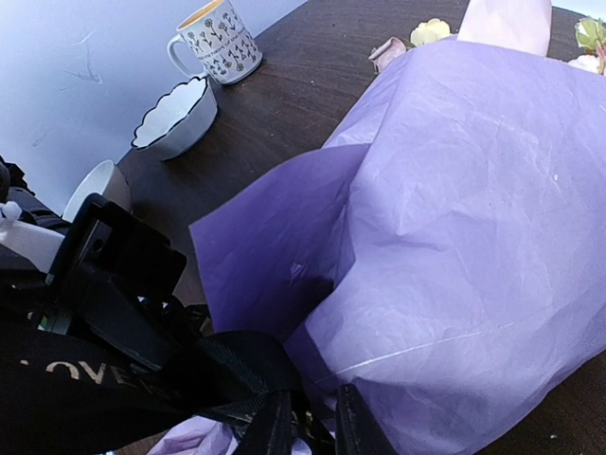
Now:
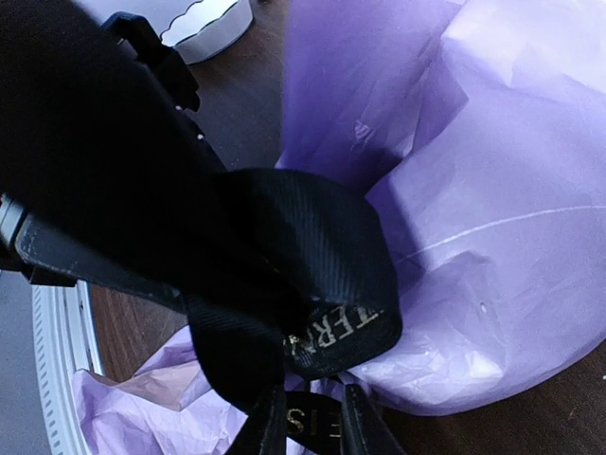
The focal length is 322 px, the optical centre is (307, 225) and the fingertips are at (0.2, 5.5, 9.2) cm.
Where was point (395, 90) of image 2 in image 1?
[319, 233]
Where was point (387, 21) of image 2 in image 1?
[306, 183]
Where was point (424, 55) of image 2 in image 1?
[341, 195]
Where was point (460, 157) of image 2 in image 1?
[358, 304]
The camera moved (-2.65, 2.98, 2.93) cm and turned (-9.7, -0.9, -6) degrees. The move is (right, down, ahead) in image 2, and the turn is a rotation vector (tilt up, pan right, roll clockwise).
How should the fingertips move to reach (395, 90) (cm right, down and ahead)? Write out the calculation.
In image 1: (319, 233)
Lens distortion: too large to triangulate
Depth by eye: about 11.3 cm
Right of the camera: about 3.4 cm
Down from the camera: about -5.2 cm
Offset = (right, down, depth) - fingertips = (3.4, -5.2, 11.3) - (0.2, 5.5, 9.2) = (3.2, -10.7, 2.1) cm
If I closed now, would that point be between the fingertips? no
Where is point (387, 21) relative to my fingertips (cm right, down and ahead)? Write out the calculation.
In image 1: (306, 183)
Lens distortion: too large to triangulate
Depth by eye: about 9.6 cm
Right of the camera: about 2.8 cm
Down from the camera: about -7.2 cm
Offset = (right, down, depth) - fingertips = (2.8, -7.2, 9.6) - (0.2, 5.5, 9.2) = (2.6, -12.7, 0.4) cm
If I closed now, would that point be between the fingertips? no
